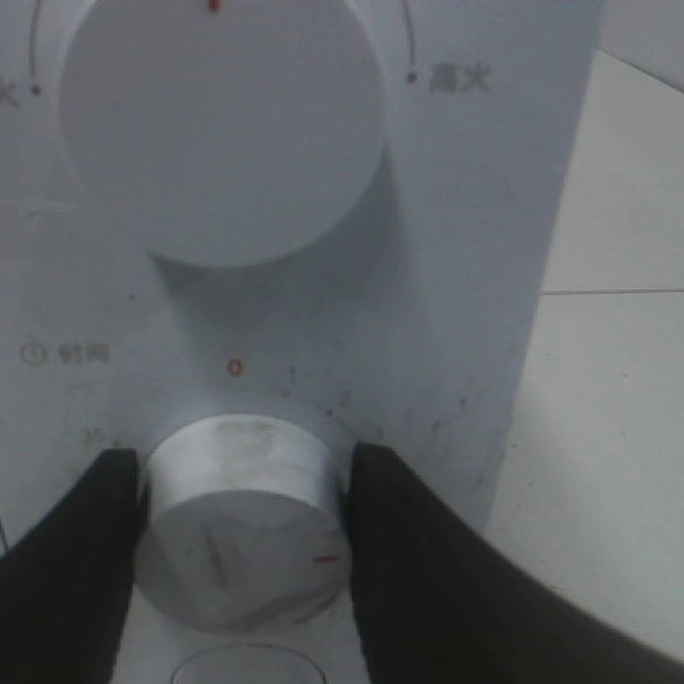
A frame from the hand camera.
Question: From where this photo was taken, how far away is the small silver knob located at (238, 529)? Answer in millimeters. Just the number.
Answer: 110

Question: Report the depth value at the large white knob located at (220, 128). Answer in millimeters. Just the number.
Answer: 80

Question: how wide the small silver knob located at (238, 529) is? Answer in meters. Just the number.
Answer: 0.031

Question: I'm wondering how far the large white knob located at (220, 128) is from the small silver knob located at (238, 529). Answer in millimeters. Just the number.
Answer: 62

